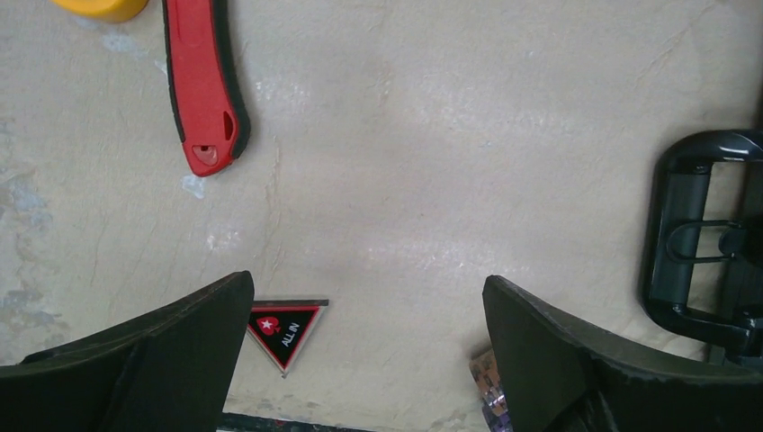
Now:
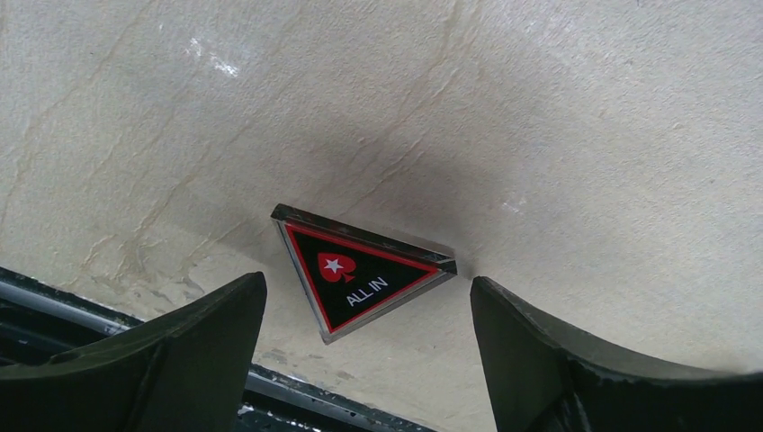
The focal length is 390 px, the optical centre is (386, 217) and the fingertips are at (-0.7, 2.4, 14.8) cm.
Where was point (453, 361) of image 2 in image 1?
[369, 368]
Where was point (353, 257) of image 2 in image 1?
[274, 316]
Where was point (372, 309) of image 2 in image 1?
[299, 345]
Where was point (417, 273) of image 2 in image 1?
[309, 313]
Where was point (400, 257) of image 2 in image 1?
[296, 307]
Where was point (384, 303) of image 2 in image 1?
[303, 339]
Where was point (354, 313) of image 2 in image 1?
[290, 351]
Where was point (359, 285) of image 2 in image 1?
[285, 331]
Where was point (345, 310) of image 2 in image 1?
[285, 351]
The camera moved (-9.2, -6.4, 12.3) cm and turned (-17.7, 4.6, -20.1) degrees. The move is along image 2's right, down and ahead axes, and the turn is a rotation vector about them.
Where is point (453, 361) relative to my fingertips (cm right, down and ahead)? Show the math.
Match in image 1: (369, 368)
Lens distortion: small
With the camera's turn undone = (369, 368) rotated by (17.7, -4.6, 20.1) degrees = (312, 224)
Parallax in x = 312 − 453 = -141 px
Pixels from centre = 312 − 386 = -74 px
Depth = (focal length × move right − pixels from centre × move ahead) / parallax = (390 × (-9.2) − (-74) × 12.3) / (-141) = (-3588 − (-910.2)) / (-141) = -2677.8 / (-141) = 19.0 cm
Right of the camera = (x − centre x) × depth / focal length = (453 − 386) × 19.0 / 390 = 3.3 cm
Down from the camera = (y − centre y) × depth / focal length = (361 − 217) × 19.0 / 390 = 7.0 cm
Offset = (right, down, depth) − fingertips = (3.3, 7.0, 19.0) − (-0.7, 2.4, 14.8) = (4.0, 4.6, 4.2) cm
Between the fingers? no
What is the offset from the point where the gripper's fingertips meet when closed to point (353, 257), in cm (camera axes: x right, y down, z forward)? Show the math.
Match in image 1: (274, 316)
Lens distortion: small
With the camera's turn undone = (274, 316) rotated by (17.7, -4.6, 20.1) degrees = (235, 146)
Parallax in x = 235 − 353 = -118 px
Pixels from centre = 235 − 386 = -151 px
Depth = (focal length × move right − pixels from centre × move ahead) / parallax = (390 × (-9.2) − (-151) × 12.3) / (-118) = (-3588 − (-1857.3)) / (-118) = -1730.7 / (-118) = 14.7 cm
Right of the camera = (x − centre x) × depth / focal length = (353 − 386) × 14.7 / 390 = -1.2 cm
Down from the camera = (y − centre y) × depth / focal length = (257 − 217) × 14.7 / 390 = 1.5 cm
Offset = (right, down, depth) − fingertips = (-1.2, 1.5, 14.7) − (-0.7, 2.4, 14.8) = (-0.5, -0.9, -0.1) cm
Between the fingers? maybe
